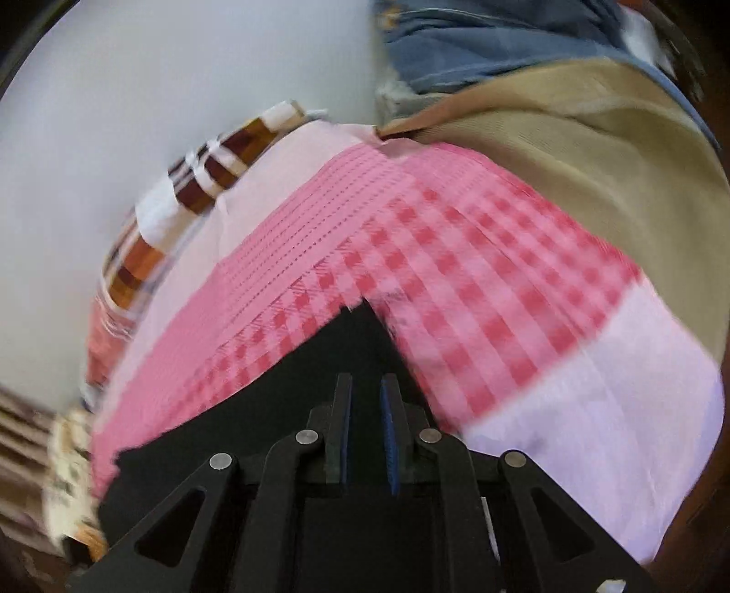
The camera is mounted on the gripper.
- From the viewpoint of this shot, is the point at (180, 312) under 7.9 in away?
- No.
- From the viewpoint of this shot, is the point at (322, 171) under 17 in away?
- Yes.
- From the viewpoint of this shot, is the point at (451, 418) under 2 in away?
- No.
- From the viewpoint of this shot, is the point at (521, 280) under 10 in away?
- Yes.
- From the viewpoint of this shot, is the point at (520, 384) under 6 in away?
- Yes.
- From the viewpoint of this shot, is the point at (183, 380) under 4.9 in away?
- No.
